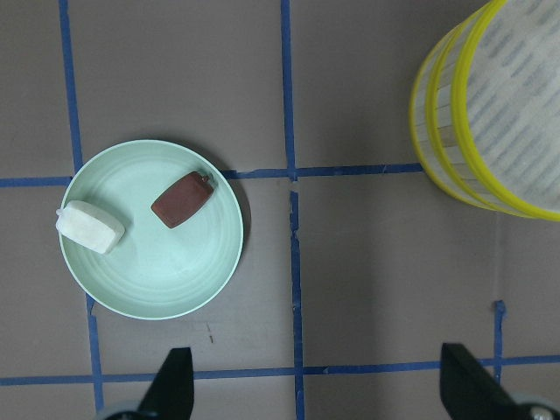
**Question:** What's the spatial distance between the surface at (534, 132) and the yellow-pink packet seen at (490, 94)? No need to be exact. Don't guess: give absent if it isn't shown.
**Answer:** absent

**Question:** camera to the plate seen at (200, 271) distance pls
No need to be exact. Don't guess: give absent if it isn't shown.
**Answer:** 469 millimeters

